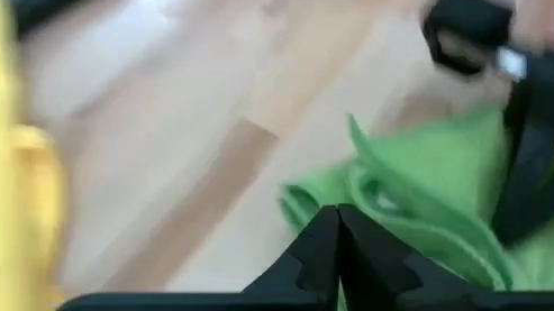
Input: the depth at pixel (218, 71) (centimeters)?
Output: 26.5
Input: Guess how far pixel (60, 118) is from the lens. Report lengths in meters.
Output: 0.248
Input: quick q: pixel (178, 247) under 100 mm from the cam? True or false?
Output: False.
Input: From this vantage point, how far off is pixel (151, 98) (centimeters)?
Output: 25.3
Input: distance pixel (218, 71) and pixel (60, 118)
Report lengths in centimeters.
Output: 10.8
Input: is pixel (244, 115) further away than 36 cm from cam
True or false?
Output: False.
